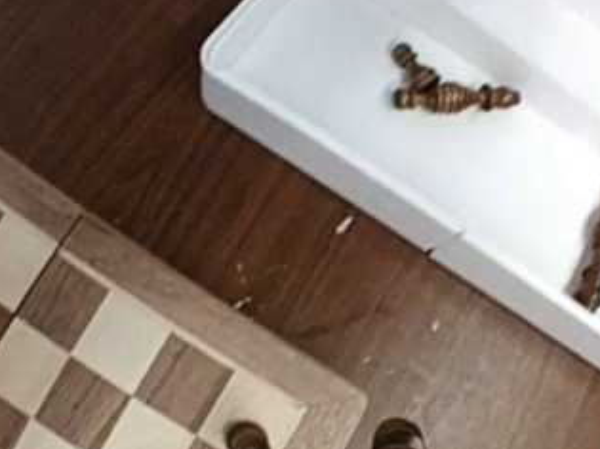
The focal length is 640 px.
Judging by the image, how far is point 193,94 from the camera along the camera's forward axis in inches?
11.94

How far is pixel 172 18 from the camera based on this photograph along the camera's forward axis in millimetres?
311

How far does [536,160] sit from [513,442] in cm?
14.5

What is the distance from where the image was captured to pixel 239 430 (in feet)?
0.79

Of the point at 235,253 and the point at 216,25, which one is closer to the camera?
the point at 235,253

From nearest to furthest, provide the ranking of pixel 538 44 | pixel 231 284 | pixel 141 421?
1. pixel 141 421
2. pixel 231 284
3. pixel 538 44

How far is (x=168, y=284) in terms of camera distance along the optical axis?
0.840ft

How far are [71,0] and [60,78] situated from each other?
0.04 metres

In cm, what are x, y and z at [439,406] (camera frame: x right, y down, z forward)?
(6.4, 8.5, 28.6)

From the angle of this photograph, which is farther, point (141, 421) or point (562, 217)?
point (562, 217)

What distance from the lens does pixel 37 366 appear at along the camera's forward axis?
0.788ft

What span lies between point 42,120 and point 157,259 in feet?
0.31

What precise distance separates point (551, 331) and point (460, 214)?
74mm

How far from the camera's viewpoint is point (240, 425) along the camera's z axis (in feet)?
0.81

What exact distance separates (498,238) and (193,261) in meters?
0.15

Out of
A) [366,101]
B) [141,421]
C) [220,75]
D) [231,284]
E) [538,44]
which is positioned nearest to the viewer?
[141,421]

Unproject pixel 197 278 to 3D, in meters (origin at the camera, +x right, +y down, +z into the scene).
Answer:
(-0.046, 0.024, 0.284)

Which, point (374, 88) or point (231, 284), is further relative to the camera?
point (374, 88)

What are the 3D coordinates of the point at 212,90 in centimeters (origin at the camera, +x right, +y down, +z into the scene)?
(-3.9, -5.9, 27.9)

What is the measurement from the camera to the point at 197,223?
11.40 inches

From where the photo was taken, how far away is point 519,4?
34.2cm

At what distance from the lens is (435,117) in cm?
31.5

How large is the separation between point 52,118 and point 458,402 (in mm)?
235
